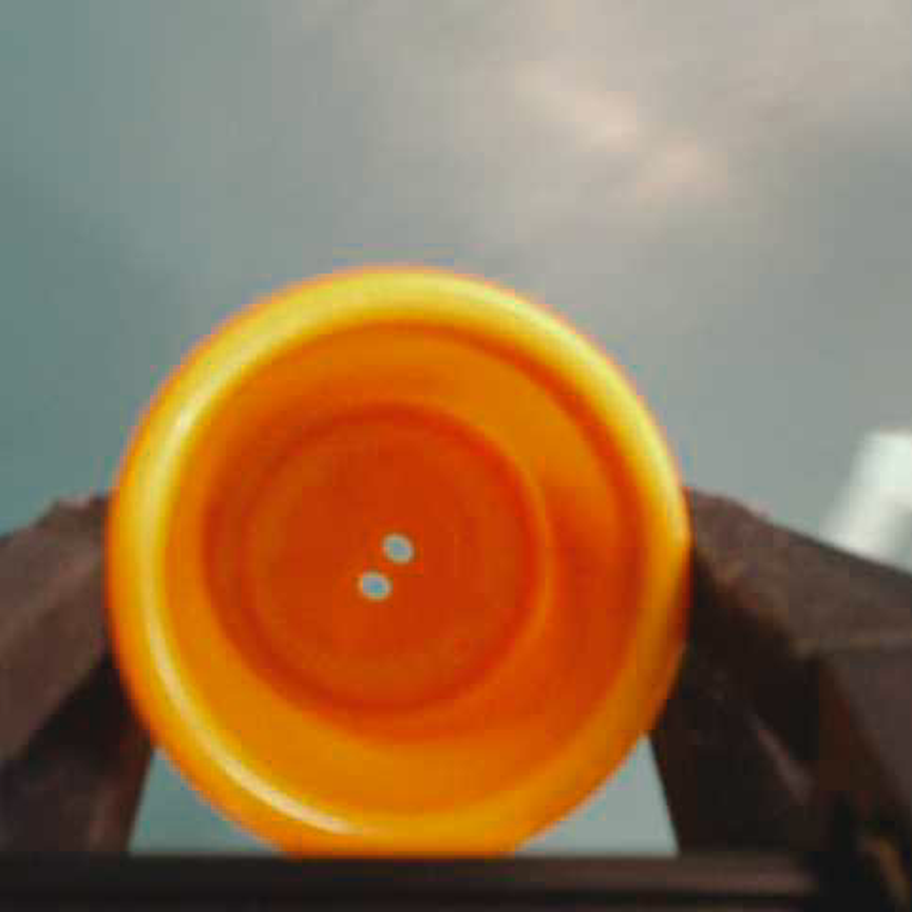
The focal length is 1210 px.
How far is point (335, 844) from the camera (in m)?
0.111
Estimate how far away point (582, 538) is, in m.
0.134
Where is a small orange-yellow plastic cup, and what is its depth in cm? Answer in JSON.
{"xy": [479, 612], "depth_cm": 15.5}
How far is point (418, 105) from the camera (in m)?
0.294
